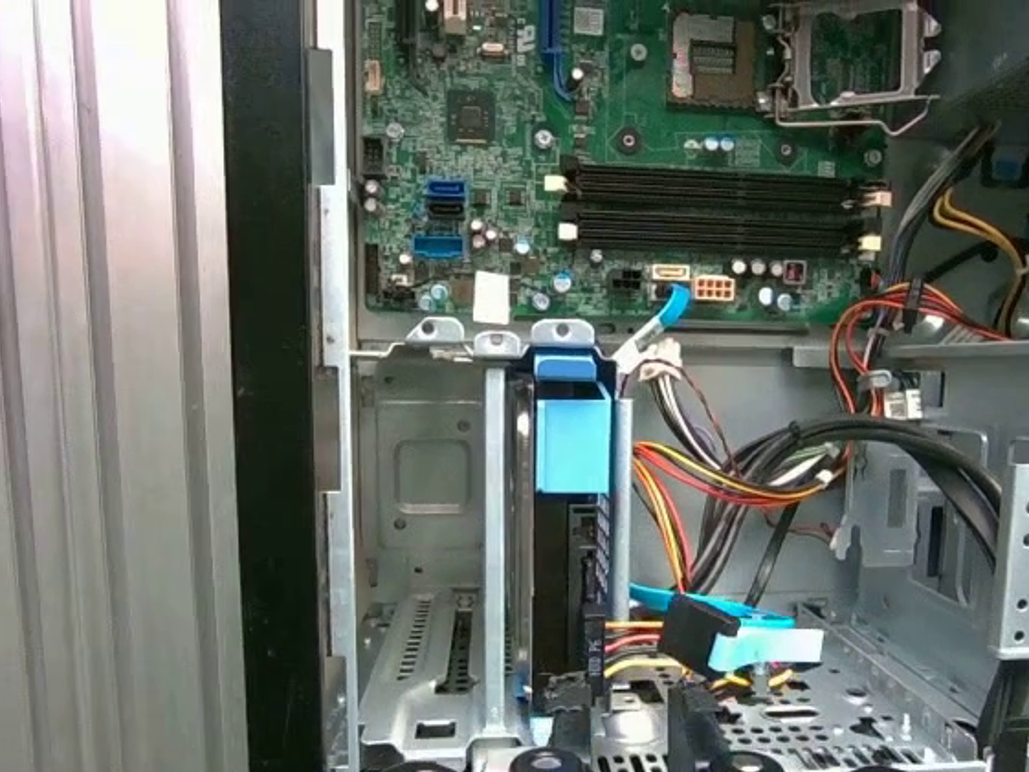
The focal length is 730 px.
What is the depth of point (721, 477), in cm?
29.9
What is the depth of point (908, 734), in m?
0.258
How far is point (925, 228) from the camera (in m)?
0.365
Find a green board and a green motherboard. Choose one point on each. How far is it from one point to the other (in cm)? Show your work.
Green board: pixel (415, 118), depth ≈ 32.2 cm
Green motherboard: pixel (488, 96), depth ≈ 32.4 cm
Offset in the image plane ≈ 3.4 cm
Depth offset = 32.4 - 32.2 = 0.2 cm
Straight-line distance = √(offset in the image plane² + depth offset²) = √(3.4² + 0.2²) = 3.4 cm
